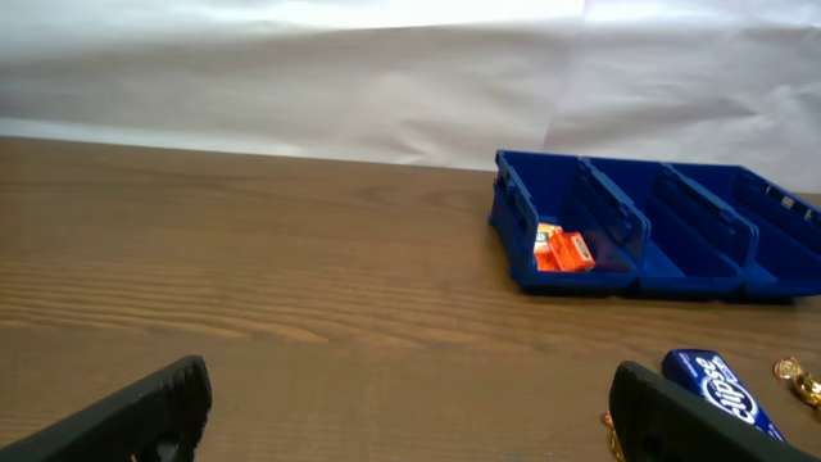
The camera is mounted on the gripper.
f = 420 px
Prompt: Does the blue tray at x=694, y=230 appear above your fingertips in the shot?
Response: Yes.

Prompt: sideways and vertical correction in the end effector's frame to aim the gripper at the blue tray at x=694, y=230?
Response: 0.278 metres to the right / 0.112 metres down.

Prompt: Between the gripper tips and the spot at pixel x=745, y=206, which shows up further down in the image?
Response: The gripper tips.

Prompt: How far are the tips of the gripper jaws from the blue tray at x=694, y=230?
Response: 0.442 metres.

